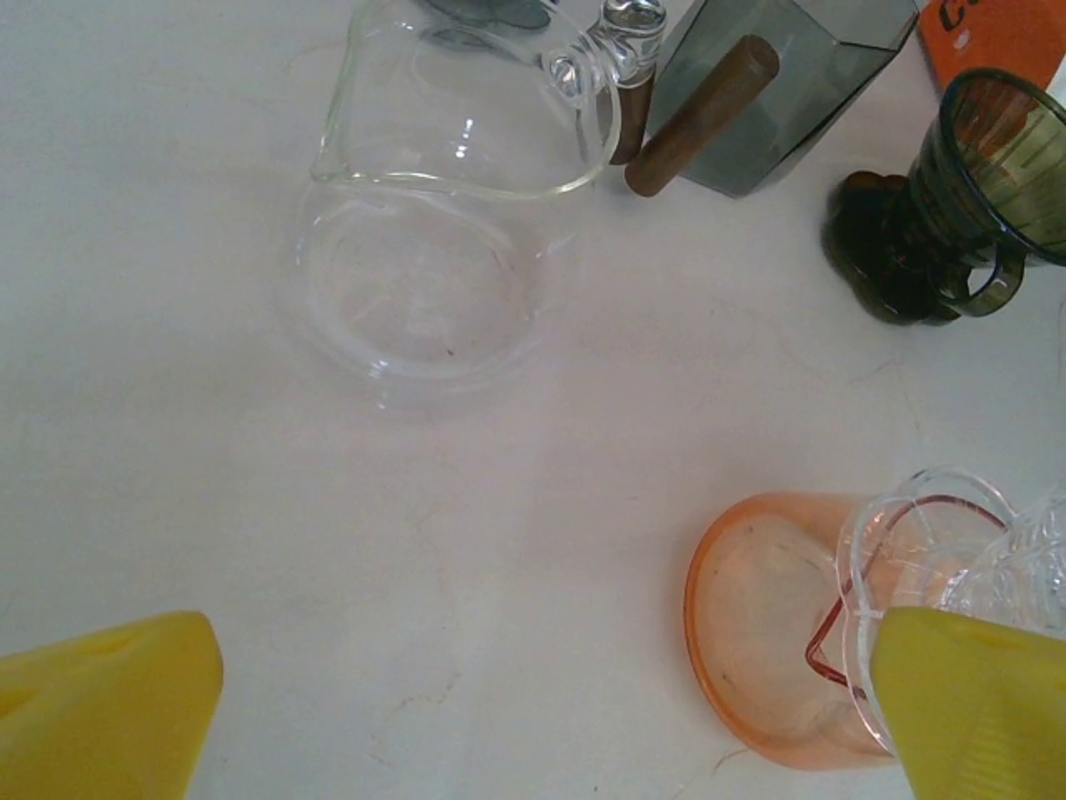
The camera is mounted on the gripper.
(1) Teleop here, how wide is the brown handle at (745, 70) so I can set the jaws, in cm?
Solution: 1.7 cm.
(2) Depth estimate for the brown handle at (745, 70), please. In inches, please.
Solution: 9.4 in.
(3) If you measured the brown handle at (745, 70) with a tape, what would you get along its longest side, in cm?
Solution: 8.0 cm.
